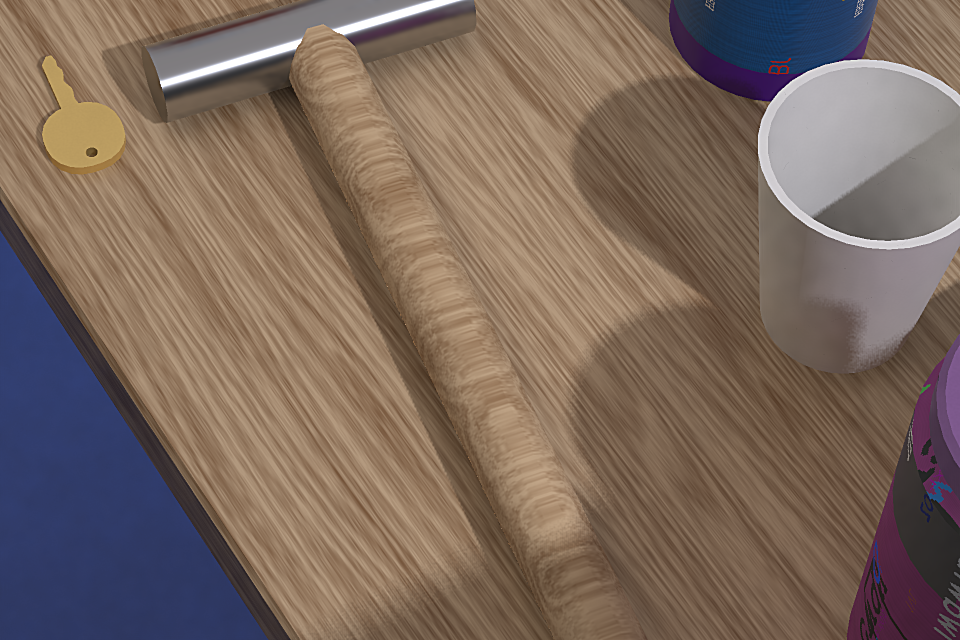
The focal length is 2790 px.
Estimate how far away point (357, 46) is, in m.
0.929
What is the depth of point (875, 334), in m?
0.862
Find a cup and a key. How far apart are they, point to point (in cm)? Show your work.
Cup: pixel (859, 183), depth: about 88.5 cm
Key: pixel (80, 129), depth: about 92.4 cm
Difference in the image plane: about 25.4 cm
Depth difference = 92.4 - 88.5 = 3.9 cm
Distance = sqrt(difference in the image plane^2 + depth difference^2) = sqrt(25.4^2 + 3.9^2) = 25.7 cm
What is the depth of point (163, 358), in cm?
88.0
